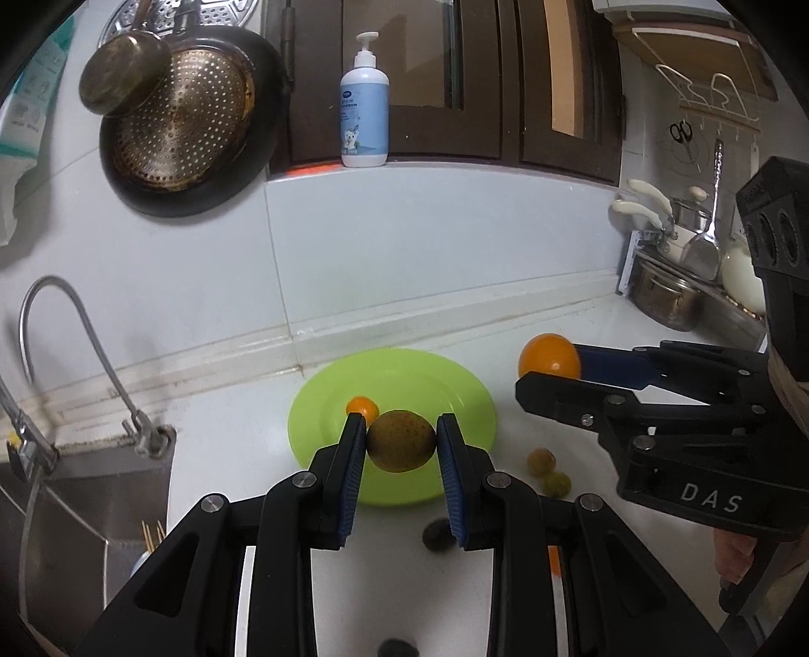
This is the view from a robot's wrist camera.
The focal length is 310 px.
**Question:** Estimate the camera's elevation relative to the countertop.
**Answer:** About 0.259 meters.

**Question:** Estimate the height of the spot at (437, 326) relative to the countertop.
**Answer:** About 0.016 meters.

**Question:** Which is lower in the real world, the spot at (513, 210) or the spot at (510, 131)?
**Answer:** The spot at (513, 210).

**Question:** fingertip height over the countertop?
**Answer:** About 0.157 meters.

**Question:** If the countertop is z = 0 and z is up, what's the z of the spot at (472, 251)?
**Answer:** About 0.124 meters.

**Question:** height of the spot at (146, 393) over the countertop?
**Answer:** About 0.019 meters.

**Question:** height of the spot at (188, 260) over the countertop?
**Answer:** About 0.178 meters.

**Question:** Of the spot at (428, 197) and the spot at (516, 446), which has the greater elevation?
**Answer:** The spot at (428, 197).

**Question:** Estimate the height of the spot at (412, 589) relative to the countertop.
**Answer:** About 0.000 meters.

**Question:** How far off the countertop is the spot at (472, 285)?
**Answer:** About 0.067 meters.

